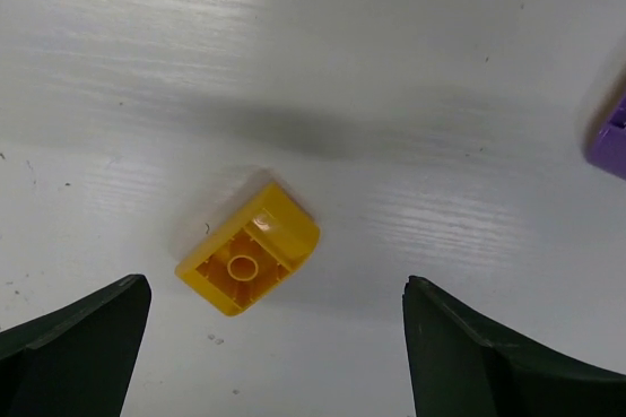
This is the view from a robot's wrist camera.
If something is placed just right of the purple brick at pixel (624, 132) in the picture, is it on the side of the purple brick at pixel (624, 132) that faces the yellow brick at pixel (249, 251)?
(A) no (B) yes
(A) no
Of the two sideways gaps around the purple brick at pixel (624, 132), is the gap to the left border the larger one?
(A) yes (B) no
(A) yes
